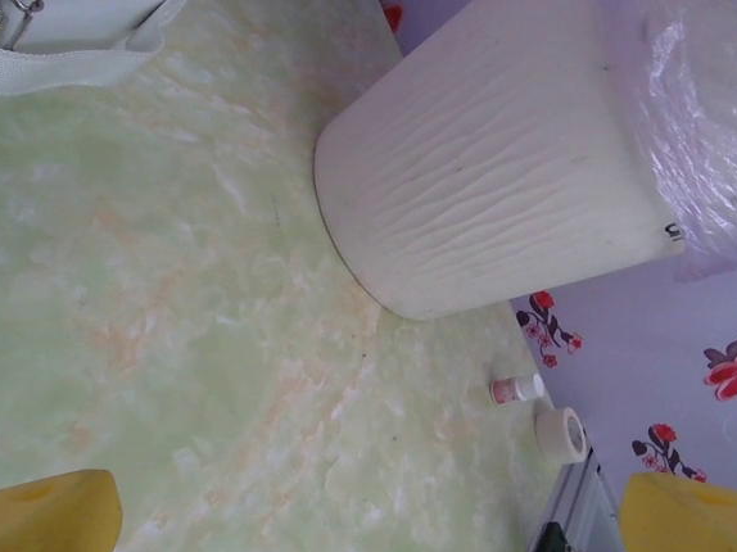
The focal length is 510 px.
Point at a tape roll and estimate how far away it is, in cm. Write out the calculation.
Position in the image: (560, 433)
Opposite edges: (555, 410), (566, 463)
Apparent size = √((566 - 555)² + (463 - 410)²) = 54 px
Actual size ≈ 6.4 cm
Distance from the camera = focal length × actual size / apparent size = 510 × 6.4 / 54 = 60.4 cm
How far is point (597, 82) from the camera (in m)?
0.280
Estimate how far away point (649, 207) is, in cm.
30.1
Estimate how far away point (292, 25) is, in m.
0.484
